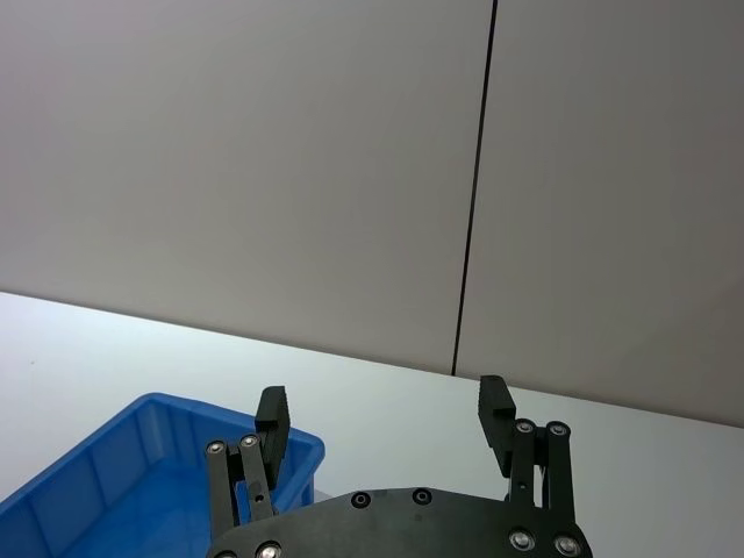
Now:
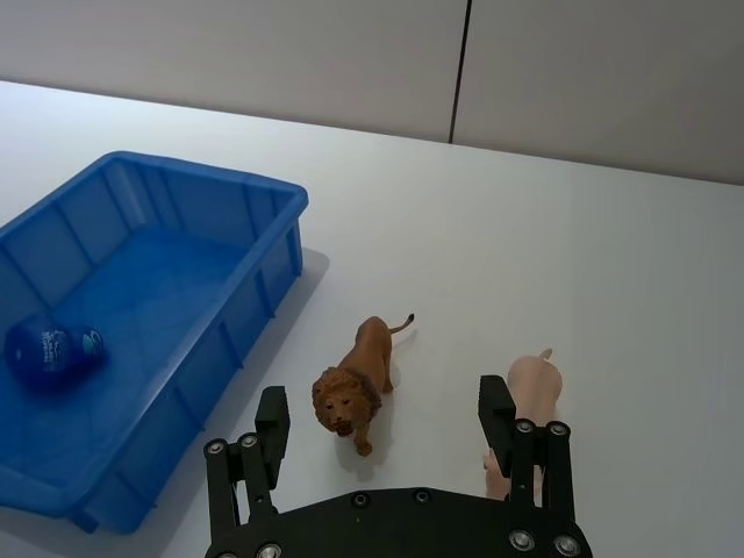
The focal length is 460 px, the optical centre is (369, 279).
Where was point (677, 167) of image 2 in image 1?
[670, 405]
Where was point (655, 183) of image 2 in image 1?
[651, 421]
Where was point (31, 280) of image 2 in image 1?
[45, 532]
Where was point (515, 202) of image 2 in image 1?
hidden
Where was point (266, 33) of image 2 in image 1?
[293, 277]
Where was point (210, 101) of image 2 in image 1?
[236, 326]
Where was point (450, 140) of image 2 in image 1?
[453, 371]
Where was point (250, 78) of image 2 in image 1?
[275, 310]
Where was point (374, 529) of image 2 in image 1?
on the gripper
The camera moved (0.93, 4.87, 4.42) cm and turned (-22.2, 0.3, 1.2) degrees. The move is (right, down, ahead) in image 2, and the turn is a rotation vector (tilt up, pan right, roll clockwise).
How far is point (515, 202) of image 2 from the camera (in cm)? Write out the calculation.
In image 1: hidden, so can't triangulate
Depth ≈ 43.7 cm
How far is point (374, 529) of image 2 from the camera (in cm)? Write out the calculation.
In image 1: it moves with the camera, so can't triangulate
Depth ≈ 10.4 cm
